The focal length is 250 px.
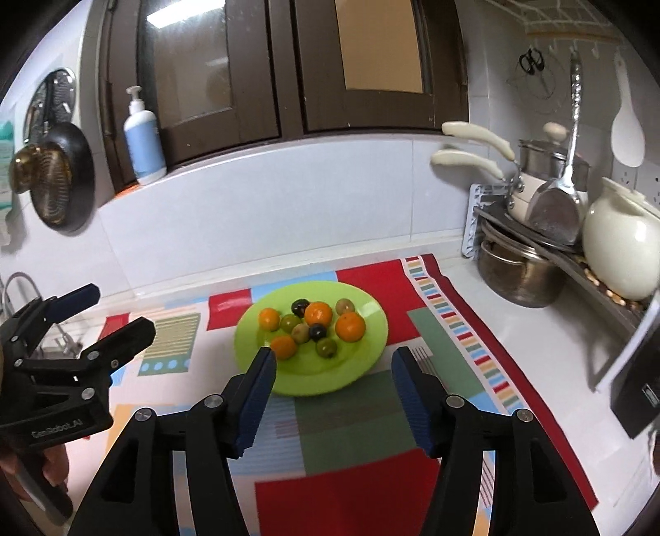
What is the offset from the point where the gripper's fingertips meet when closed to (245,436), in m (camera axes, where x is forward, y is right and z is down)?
(-0.059, -0.031, 0.014)

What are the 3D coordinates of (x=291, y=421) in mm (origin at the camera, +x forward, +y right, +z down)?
(247, -46, 151)

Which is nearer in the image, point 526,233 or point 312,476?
point 312,476

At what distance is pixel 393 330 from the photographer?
1.140 feet

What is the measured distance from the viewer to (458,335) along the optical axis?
0.32 meters

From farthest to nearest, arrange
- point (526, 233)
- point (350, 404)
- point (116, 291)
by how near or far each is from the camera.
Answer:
point (116, 291) → point (526, 233) → point (350, 404)

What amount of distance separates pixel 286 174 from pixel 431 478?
1.411 feet

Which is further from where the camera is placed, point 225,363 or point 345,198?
point 345,198

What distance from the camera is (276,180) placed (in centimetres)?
36.0

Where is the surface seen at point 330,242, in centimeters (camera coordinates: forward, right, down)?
(43.9, -0.6, -7.2)

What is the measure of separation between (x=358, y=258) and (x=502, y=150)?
1.031ft

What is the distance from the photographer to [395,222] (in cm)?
44.2

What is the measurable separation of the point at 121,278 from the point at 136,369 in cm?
19.7

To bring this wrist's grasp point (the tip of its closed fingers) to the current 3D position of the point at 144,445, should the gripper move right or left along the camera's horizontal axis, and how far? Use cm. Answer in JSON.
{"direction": "left", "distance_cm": 5.7}

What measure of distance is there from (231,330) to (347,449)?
253mm

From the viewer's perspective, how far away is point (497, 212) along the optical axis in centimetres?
36.7

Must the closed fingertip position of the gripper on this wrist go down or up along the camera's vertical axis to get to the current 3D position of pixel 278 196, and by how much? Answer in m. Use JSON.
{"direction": "up", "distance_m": 0.172}

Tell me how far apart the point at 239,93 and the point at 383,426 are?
1.707ft

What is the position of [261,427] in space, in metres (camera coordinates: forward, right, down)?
(0.241, -0.080, 0.159)

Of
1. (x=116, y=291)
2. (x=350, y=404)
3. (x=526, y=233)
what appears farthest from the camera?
(x=116, y=291)

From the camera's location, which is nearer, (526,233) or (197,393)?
(197,393)

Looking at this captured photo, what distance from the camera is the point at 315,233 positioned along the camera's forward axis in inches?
16.74

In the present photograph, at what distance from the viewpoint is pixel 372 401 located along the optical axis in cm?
26.0

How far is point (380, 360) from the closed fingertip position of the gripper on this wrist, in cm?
19.8

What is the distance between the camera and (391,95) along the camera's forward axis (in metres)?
0.36

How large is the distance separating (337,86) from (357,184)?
185mm

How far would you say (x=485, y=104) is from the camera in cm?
34.0
